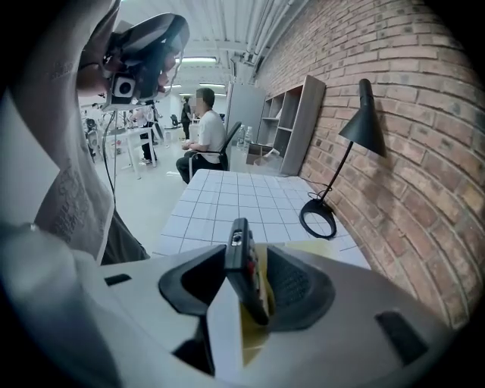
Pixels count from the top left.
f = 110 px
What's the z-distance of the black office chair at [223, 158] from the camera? about 1.297 m
